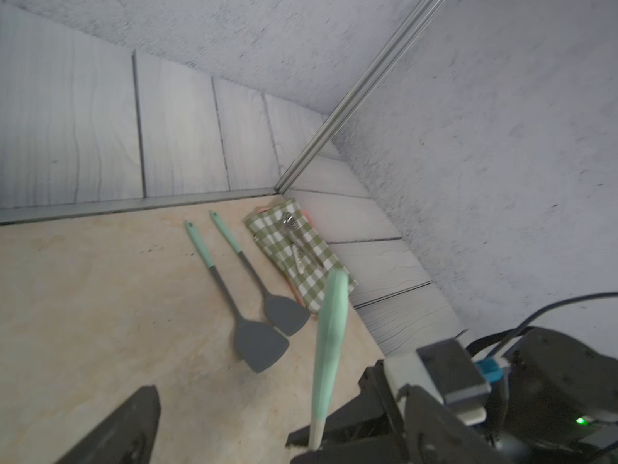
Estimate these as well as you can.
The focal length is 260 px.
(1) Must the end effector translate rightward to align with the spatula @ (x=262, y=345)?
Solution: No.
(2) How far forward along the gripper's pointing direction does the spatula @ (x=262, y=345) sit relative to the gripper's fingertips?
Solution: 28.2 centimeters.
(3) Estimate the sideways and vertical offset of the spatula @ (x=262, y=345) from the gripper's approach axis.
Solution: 1.8 centimeters left, 27.6 centimeters down.
